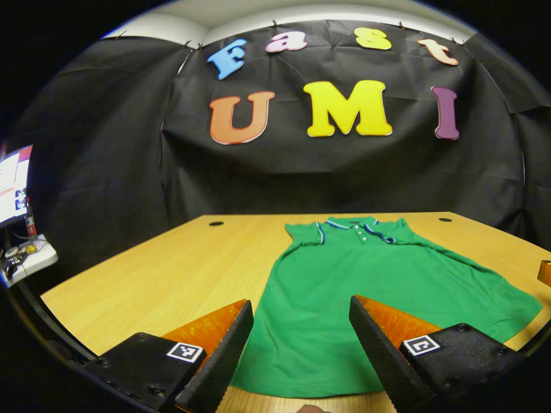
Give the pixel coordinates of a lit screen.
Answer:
(10,186)

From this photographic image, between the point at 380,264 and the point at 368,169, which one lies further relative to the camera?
the point at 368,169

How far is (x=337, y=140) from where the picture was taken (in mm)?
649

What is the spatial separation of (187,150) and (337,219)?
2.500ft

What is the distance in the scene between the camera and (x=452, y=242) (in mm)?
300

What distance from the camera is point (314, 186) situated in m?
0.716

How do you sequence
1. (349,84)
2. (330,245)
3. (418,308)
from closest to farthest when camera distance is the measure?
(418,308) < (330,245) < (349,84)

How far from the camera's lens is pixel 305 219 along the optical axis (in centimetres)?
61.1

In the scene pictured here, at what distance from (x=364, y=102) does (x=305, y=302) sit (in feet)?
2.609

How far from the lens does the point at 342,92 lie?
1.926 ft

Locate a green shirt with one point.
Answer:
(365, 292)

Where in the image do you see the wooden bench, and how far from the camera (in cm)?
(170, 269), 31.0 cm

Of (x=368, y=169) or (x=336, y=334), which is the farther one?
(x=368, y=169)

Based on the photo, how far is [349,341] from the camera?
0.138 m

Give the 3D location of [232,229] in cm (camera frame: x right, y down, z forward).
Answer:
(-13.4, 8.0, 55.0)

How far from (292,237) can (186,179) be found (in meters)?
0.661

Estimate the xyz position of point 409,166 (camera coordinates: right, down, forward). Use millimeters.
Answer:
(549, -194, 598)

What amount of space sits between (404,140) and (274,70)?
2.257 ft

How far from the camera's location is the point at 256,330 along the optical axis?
17.4 centimetres

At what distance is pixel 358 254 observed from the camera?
32.9 centimetres
